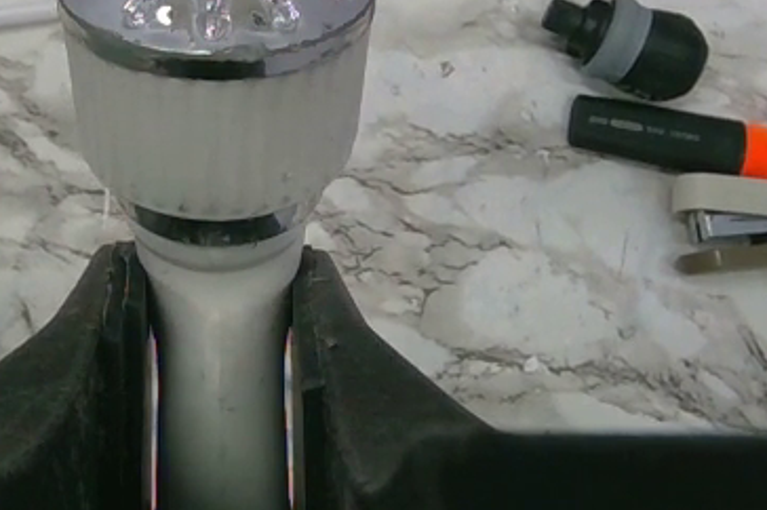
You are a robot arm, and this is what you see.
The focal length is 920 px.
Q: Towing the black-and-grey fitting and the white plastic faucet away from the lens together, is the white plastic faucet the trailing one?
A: yes
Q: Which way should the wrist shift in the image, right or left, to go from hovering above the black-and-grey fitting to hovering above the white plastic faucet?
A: left
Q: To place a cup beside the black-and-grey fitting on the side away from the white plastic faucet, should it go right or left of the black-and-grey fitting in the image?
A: right
